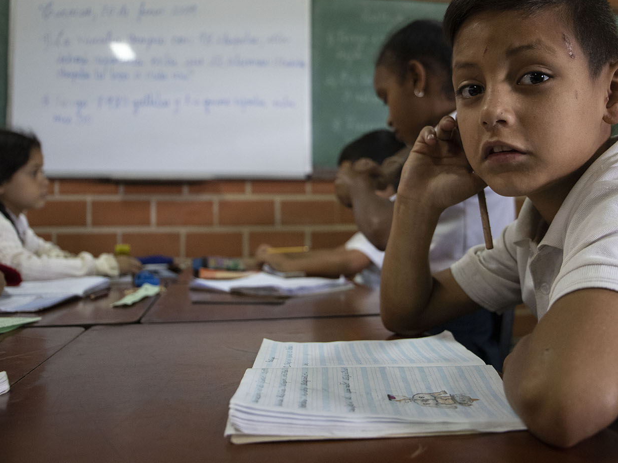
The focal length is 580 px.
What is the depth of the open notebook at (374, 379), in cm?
53.1
